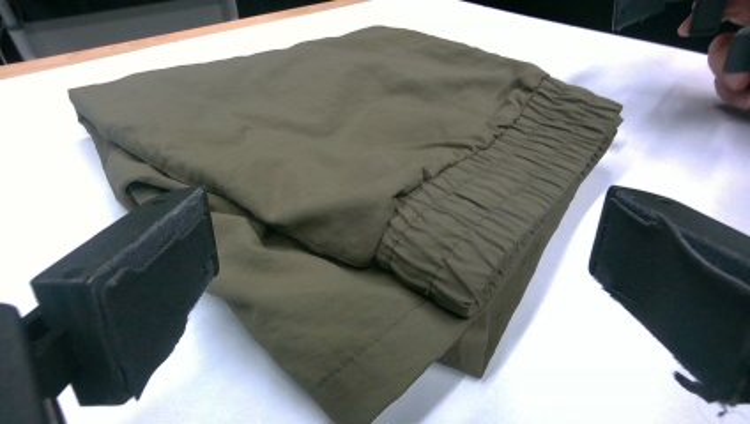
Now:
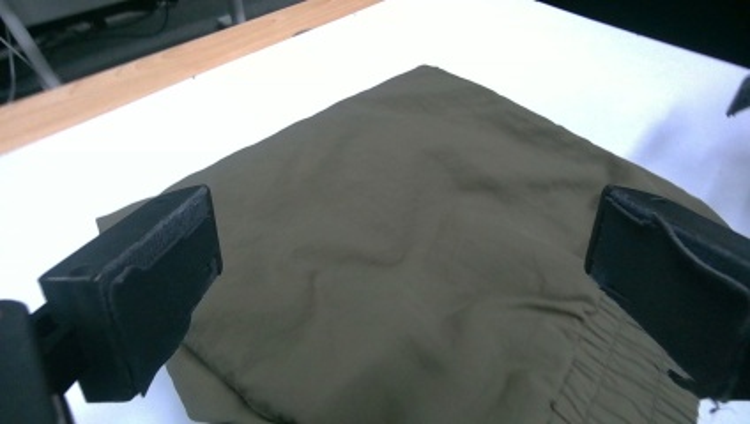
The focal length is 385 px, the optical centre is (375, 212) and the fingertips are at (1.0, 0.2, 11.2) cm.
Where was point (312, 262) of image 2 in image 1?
[248, 122]
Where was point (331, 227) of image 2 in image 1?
[270, 107]
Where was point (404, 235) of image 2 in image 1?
[333, 117]
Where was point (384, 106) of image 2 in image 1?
[332, 47]
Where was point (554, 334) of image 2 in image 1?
[444, 153]
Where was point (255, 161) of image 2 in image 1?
[212, 67]
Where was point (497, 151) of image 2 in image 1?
[422, 66]
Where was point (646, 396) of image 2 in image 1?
[514, 184]
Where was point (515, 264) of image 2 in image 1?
[424, 126]
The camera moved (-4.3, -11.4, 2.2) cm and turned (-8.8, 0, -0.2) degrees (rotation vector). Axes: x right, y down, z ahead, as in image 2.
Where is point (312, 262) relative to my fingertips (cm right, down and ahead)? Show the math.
In image 1: (248, 122)
Lens distortion: small
With the camera's turn undone = (248, 122) rotated by (8.8, 0, 0.2) degrees = (242, 56)
Disparity in y = 56 - 262 = -206 px
Pixels from centre = 56 - 212 = -156 px
Depth = (focal length × move down - pixels from centre × move ahead) / disparity = (385 × (-11.4) - (-156) × 2.2) / (-206) = (-4389 - (-343.2)) / (-206) = -4045.8 / (-206) = 19.6 cm
Right of the camera = (x - centre x) × depth / focal length = (312 - 375) × 19.6 / 385 = -3.2 cm
Down from the camera = (y - centre y) × depth / focal length = (262 - 212) × 19.6 / 385 = 2.5 cm
From the fingertips = (right, down, depth) - fingertips = (-3.2, 2.5, 19.6) - (1.0, 0.2, 11.2) = (-4.2, 2.3, 8.4) cm
Would the fingertips close on that exact spot? no
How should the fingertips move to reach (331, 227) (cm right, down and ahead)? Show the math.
In image 1: (270, 107)
Lens distortion: small
With the camera's turn undone = (270, 107) rotated by (8.8, 0, 0.2) degrees = (265, 40)
Disparity in y = 40 - 227 = -187 px
Pixels from centre = 40 - 212 = -172 px
Depth = (focal length × move down - pixels from centre × move ahead) / disparity = (385 × (-11.4) - (-172) × 2.2) / (-187) = (-4389 - (-378.4)) / (-187) = -4010.6 / (-187) = 21.4 cm
Right of the camera = (x - centre x) × depth / focal length = (331 - 375) × 21.4 / 385 = -2.4 cm
Down from the camera = (y - centre y) × depth / focal length = (227 - 212) × 21.4 / 385 = 0.8 cm
From the fingertips = (right, down, depth) - fingertips = (-2.4, 0.8, 21.4) - (1.0, 0.2, 11.2) = (-3.4, 0.6, 10.2) cm
Would the fingertips close on that exact spot? no
